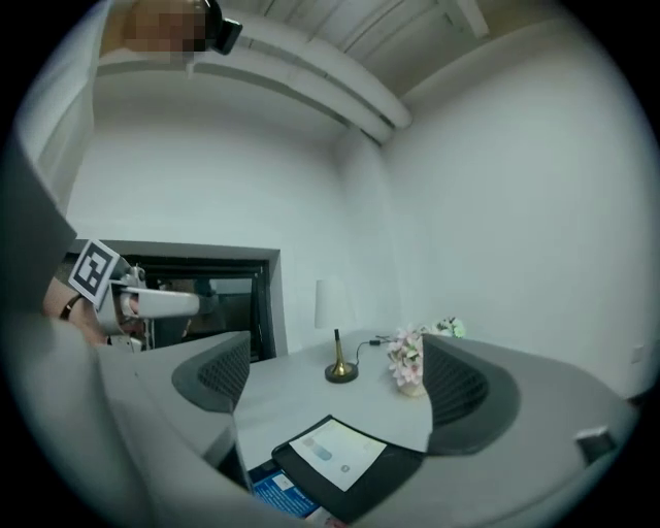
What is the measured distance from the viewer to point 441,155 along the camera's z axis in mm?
818

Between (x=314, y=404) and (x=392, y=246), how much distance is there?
907 mm

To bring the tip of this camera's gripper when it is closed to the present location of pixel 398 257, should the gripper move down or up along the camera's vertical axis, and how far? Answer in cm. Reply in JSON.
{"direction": "up", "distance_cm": 8.0}

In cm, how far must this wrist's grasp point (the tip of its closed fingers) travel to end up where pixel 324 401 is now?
44.7

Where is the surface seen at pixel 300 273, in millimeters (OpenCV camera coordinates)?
(-195, 77, 946)

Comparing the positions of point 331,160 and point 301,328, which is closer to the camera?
point 301,328

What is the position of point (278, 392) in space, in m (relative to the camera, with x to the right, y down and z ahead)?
(-0.180, 0.443, 0.418)

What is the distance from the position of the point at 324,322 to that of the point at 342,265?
68.9 centimetres

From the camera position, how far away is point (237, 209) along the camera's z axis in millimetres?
796

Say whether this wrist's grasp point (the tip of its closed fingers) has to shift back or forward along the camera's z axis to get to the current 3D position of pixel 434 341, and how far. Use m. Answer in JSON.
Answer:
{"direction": "back", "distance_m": 0.042}

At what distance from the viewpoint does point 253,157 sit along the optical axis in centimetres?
91.1

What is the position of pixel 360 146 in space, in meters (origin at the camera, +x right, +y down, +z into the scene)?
(0.247, -1.005, 1.173)

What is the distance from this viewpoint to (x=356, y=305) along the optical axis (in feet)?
3.838

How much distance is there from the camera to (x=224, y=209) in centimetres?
74.9

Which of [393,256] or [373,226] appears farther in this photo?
[373,226]

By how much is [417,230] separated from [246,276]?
124.9 cm

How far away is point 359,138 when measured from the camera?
3.863 feet

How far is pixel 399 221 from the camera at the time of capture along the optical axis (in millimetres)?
1064

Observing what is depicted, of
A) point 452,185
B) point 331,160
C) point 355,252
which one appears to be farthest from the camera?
point 331,160

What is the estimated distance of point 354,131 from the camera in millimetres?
1215

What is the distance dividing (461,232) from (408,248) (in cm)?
36.7

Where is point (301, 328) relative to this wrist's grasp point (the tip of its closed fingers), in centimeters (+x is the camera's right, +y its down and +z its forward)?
(-17.3, 34.3, 75.8)

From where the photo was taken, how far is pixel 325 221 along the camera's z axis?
1162mm

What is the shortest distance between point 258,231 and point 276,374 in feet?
2.430

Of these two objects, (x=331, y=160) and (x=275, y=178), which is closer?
(x=275, y=178)

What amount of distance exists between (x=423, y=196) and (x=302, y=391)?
1.286 metres

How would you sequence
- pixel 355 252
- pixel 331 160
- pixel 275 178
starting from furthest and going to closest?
pixel 331 160
pixel 355 252
pixel 275 178
